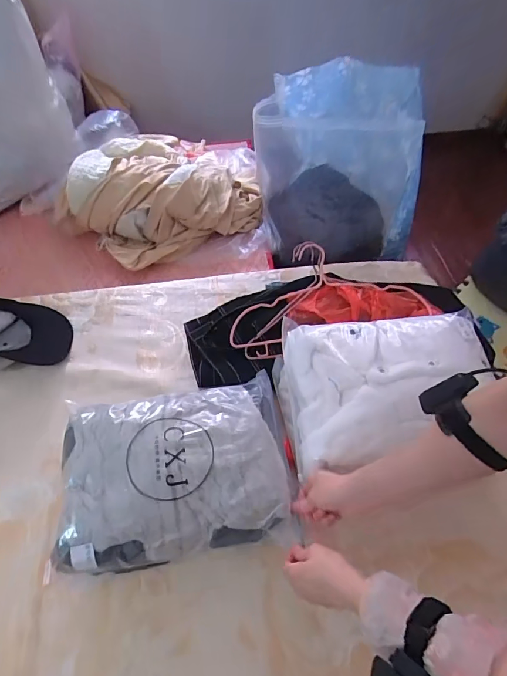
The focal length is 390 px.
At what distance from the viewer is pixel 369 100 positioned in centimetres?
117.0

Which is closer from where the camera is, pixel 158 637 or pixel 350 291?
pixel 158 637

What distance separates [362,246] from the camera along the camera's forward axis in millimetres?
1155

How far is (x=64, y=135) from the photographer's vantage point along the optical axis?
1424 millimetres

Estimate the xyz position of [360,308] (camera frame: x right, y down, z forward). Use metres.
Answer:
(0.226, -0.061, 0.826)

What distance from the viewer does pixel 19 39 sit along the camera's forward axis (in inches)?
45.40

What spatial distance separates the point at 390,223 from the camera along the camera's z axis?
112.8cm

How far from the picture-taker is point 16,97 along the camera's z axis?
48.28 inches

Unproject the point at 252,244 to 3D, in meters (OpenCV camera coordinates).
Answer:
(-0.005, -0.290, 1.219)

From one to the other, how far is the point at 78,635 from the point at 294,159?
1327 millimetres

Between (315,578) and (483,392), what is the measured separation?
315 mm

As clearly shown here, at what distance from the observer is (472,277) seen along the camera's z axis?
67.13 inches

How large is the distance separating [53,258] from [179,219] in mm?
397

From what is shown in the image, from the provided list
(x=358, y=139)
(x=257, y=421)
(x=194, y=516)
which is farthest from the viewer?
(x=358, y=139)

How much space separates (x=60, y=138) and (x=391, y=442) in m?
1.50

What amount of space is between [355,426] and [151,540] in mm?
355

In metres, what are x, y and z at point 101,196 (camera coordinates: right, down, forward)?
(-0.467, -0.436, 1.201)

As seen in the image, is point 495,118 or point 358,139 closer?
point 358,139

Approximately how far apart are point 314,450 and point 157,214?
0.86 metres

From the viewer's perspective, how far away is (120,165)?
1229 millimetres

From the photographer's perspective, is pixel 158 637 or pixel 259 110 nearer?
pixel 158 637

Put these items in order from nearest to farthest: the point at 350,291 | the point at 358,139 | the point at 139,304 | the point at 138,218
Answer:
the point at 350,291 → the point at 139,304 → the point at 138,218 → the point at 358,139

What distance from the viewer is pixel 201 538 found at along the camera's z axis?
1.861 ft
